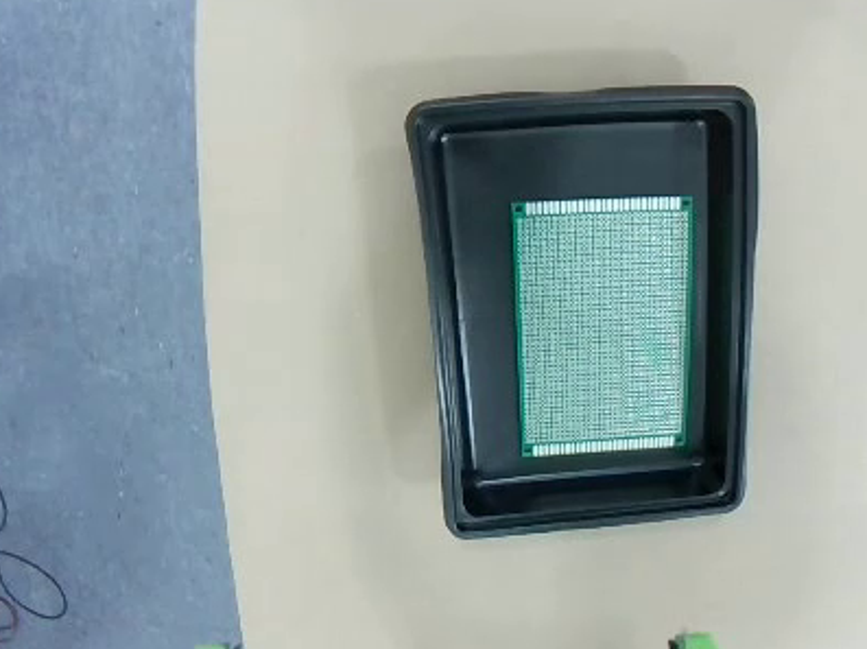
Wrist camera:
the green board located at (603,267) width, estimated	8.1cm
the green board located at (603,267) depth	33.9cm
